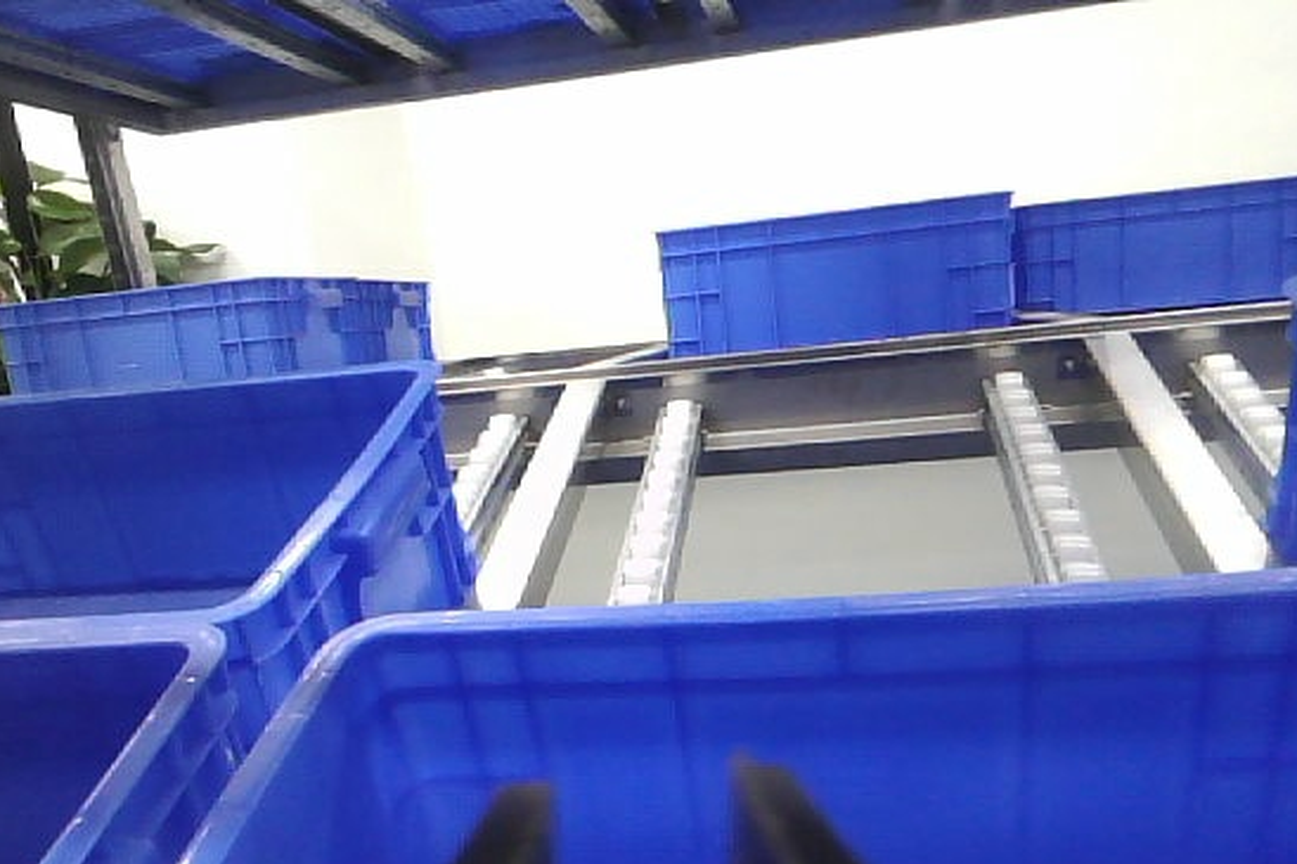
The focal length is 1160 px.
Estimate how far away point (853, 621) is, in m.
0.456
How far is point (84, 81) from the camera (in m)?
1.862
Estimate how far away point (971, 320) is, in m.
1.449
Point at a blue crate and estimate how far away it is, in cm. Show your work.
Location: (895, 271)
Edge pixels: (667, 294), (1008, 258)
Apparent size = √((1008 − 667)² + (294 − 258)²) = 343 px
True size ≈ 42.0 cm
Depth = focal length × true size ÷ apparent size = 1160 × 42.0 ÷ 343 = 142.0 cm
